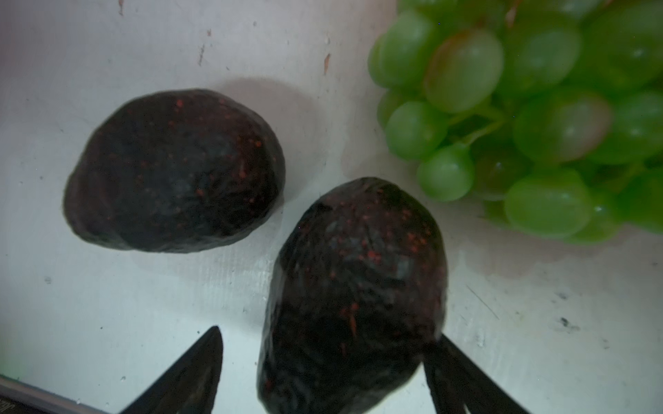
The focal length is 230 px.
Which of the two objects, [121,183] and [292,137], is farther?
[292,137]

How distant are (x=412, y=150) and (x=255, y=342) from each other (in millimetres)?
125

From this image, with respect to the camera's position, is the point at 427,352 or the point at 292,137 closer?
the point at 427,352

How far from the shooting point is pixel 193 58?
0.123m

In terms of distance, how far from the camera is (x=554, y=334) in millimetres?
109

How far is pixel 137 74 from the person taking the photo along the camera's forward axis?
128 millimetres

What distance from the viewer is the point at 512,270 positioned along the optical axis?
0.360ft

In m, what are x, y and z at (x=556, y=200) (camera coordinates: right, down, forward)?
(0.063, -0.001, 0.063)

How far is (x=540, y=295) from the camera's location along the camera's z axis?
0.357ft

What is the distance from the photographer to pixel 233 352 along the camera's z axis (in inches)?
5.23

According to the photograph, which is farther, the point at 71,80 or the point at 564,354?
the point at 71,80

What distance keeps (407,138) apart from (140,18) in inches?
6.12

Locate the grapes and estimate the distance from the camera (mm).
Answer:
(445, 173), 78 mm

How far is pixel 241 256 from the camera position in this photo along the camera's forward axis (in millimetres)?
128

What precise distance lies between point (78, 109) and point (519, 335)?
26.3 centimetres

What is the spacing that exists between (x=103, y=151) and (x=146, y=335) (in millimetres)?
118

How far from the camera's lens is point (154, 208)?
0.072 metres

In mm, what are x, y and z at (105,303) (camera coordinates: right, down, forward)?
(-134, 57, 142)
